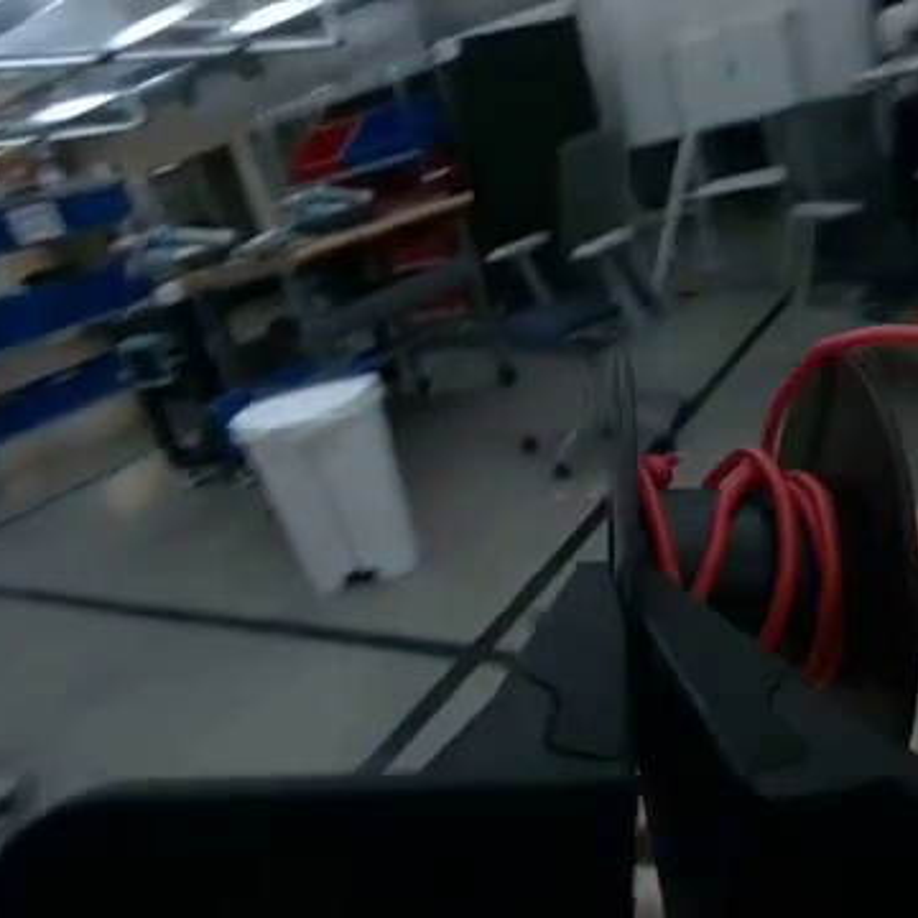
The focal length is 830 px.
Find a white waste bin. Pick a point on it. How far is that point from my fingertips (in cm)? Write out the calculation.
Where the fingertips would meet: pixel (637, 610), depth ≈ 11.0 cm
White waste bin: pixel (314, 434), depth ≈ 239.3 cm
Forward = object depth - fingertip depth = 239.3 - 11.0 = 228.3 cm
Right of the fingertips ≈ -72.4 cm
Down from the fingertips ≈ -11.0 cm
Distance = √(forward² + right² + down²) = √(228.3² + (-72.4)² + (-11.0)²) = 239.8 cm
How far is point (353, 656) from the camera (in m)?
2.28
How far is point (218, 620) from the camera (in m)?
2.69
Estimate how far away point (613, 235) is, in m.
2.80
